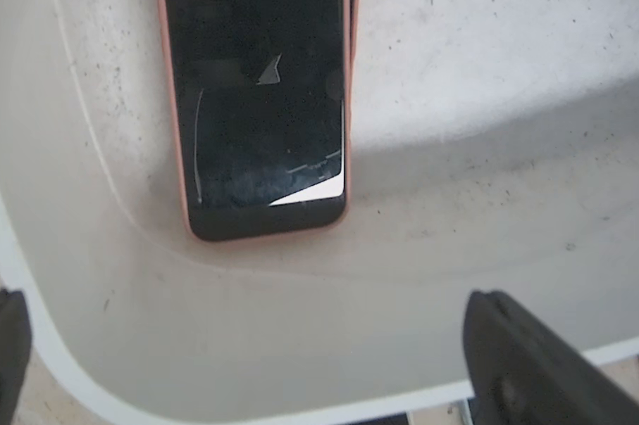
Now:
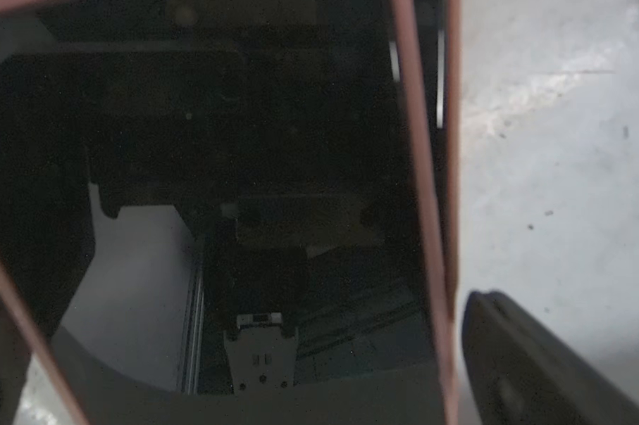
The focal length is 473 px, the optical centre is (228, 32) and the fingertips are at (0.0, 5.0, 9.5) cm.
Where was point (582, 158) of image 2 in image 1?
[413, 12]
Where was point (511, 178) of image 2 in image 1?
[382, 17]
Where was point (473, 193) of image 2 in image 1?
[364, 22]
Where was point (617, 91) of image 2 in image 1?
out of view
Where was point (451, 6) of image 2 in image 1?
out of view
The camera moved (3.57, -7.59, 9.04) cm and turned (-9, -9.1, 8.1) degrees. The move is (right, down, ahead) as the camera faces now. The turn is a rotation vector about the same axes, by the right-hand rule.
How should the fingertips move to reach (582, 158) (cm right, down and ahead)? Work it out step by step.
In image 1: (413, 12)
Lens distortion: small
Corrected for the turn = (413, 12) rotated by (9, 9.1, -8.1) degrees = (501, -103)
Disparity in y = -103 − 158 = -261 px
Pixels from centre = -103 − 32 = -135 px
Depth = (focal length × move down − pixels from centre × move ahead) / disparity = (473 × (-7.59) − (-135) × 9.04) / (-261) = (-3590.07 − (-1220.4)) / (-261) = -2369.67 / (-261) = 9.1 cm
Right of the camera = (x − centre x) × depth / focal length = (582 − 228) × 9.1 / 473 = 6.8 cm
Down from the camera = (y − centre y) × depth / focal length = (158 − 32) × 9.1 / 473 = 2.4 cm
Offset = (right, down, depth) − fingertips = (6.8, 2.4, 9.1) − (0.0, 5.0, 9.5) = (6.8, -2.6, -0.4) cm
Would closing now pinch that exact spot? no
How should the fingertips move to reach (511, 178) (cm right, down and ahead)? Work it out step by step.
In image 1: (382, 17)
Lens distortion: small
Corrected for the turn = (382, 17) rotated by (9, 9.1, -8.1) degrees = (465, -91)
Disparity in y = -91 − 178 = -269 px
Pixels from centre = -91 − 32 = -123 px
Depth = (focal length × move down − pixels from centre × move ahead) / disparity = (473 × (-7.59) − (-123) × 9.04) / (-269) = (-3590.07 − (-1111.92)) / (-269) = -2478.15 / (-269) = 9.2 cm
Right of the camera = (x − centre x) × depth / focal length = (511 − 228) × 9.2 / 473 = 5.5 cm
Down from the camera = (y − centre y) × depth / focal length = (178 − 32) × 9.2 / 473 = 2.8 cm
Offset = (right, down, depth) − fingertips = (5.5, 2.8, 9.2) − (0.0, 5.0, 9.5) = (5.5, -2.2, -0.3) cm
Would closing now pinch that exact spot? no
